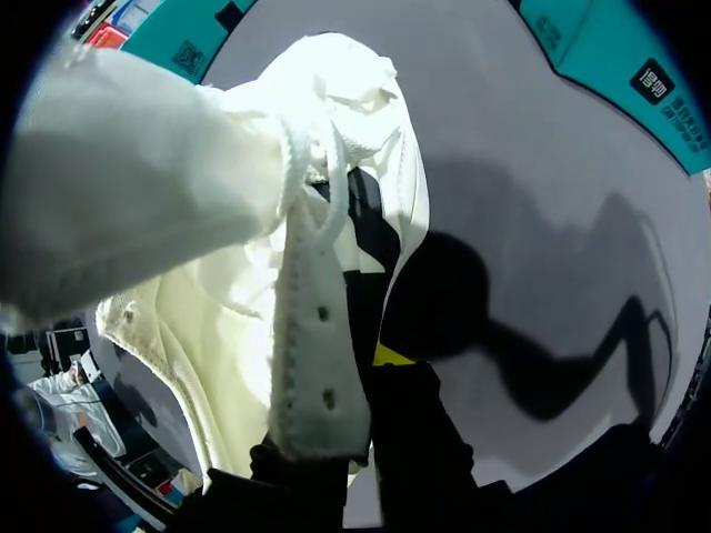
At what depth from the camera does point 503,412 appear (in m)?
0.115

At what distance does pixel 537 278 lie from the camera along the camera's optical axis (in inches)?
4.57

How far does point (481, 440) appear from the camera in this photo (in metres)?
0.116

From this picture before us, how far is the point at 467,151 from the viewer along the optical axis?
0.419 feet

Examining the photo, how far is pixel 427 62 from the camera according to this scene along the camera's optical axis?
13.3cm

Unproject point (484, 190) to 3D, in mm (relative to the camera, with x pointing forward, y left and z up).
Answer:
(125, -75, 39)

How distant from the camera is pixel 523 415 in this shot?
0.111 m

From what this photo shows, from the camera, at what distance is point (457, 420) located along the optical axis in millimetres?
122

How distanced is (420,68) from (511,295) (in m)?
0.175

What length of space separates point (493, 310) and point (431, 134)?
0.380 feet

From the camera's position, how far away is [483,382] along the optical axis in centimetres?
12.0

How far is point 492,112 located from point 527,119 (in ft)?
0.095

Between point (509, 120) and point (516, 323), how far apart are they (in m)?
0.137

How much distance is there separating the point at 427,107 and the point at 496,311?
140 mm

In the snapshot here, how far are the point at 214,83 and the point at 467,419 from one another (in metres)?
0.407

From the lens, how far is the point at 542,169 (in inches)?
4.54

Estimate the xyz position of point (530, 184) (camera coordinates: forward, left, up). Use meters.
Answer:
(0.118, -0.109, 0.045)

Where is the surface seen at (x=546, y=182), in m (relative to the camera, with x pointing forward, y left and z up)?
(0.115, -0.123, 0.048)
